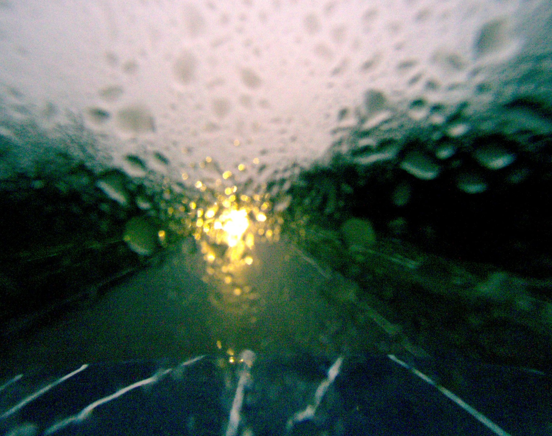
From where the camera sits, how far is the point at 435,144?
1471 centimetres

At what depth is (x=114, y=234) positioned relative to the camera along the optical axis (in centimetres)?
2207

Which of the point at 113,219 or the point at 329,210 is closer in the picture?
the point at 113,219

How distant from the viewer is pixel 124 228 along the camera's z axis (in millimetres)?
24651

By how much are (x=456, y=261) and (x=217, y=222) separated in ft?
98.1

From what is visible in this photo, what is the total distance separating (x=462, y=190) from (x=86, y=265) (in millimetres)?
15645

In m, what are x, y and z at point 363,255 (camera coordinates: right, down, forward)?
(3.06, 1.33, 10.14)

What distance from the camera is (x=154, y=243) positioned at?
1287 cm

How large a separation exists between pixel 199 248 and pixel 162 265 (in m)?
3.99

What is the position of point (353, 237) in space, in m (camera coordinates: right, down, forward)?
(4.92, 1.22, 18.30)

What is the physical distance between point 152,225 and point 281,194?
2872 centimetres

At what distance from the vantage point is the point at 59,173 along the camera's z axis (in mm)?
22864

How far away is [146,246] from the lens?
1154 centimetres

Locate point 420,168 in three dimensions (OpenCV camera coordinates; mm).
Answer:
(7534, -2631, 15316)

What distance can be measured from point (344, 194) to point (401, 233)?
36.6 feet

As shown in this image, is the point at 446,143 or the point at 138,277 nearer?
the point at 138,277

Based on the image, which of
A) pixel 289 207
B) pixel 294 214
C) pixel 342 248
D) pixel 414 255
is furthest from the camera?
pixel 289 207

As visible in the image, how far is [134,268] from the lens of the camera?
8.34 metres

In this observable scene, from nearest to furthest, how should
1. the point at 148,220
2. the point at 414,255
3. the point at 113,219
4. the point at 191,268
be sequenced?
1. the point at 191,268
2. the point at 414,255
3. the point at 113,219
4. the point at 148,220

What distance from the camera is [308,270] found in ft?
3.52

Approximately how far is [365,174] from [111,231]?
21.6m

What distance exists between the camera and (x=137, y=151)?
1446 inches

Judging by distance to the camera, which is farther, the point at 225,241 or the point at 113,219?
the point at 113,219
